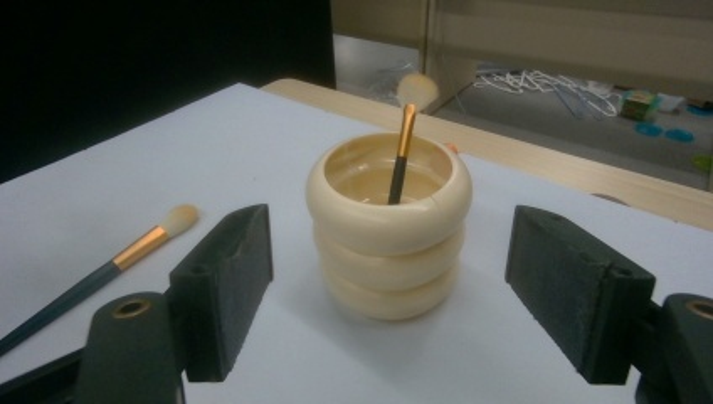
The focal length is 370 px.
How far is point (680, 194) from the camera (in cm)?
37.3
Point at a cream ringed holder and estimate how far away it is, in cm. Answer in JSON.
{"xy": [387, 244], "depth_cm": 20.0}
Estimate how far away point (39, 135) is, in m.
0.742
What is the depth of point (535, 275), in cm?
8.9
